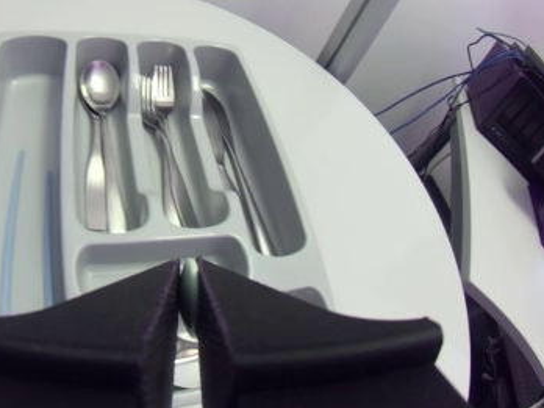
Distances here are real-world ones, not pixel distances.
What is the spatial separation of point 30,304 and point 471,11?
1202 mm

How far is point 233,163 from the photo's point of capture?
37.0 cm

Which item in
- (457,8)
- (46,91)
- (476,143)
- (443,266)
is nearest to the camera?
(46,91)

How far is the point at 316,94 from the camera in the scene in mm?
526

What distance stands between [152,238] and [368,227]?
0.868 feet

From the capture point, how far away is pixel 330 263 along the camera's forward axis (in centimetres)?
36.1

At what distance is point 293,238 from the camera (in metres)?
0.318

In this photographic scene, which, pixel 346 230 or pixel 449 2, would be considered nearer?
pixel 346 230

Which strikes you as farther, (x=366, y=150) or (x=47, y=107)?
(x=366, y=150)

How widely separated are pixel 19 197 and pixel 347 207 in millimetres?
347

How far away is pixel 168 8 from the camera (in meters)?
0.502

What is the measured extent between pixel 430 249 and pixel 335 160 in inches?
7.07

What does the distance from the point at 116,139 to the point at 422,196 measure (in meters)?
0.427

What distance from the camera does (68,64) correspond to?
0.275 metres

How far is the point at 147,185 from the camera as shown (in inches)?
11.20

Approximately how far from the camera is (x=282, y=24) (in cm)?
76.1

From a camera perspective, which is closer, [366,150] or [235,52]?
[235,52]

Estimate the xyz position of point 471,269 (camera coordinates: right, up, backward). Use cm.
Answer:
(31.3, -10.4, -48.4)

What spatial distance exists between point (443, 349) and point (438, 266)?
0.114 metres

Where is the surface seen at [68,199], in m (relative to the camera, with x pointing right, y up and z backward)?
(-0.143, 0.001, -0.222)

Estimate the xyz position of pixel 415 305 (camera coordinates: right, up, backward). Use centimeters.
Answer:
(17.2, -11.8, -38.3)

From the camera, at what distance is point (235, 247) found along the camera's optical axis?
27.6 centimetres

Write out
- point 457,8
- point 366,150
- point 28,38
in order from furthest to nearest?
point 457,8
point 366,150
point 28,38
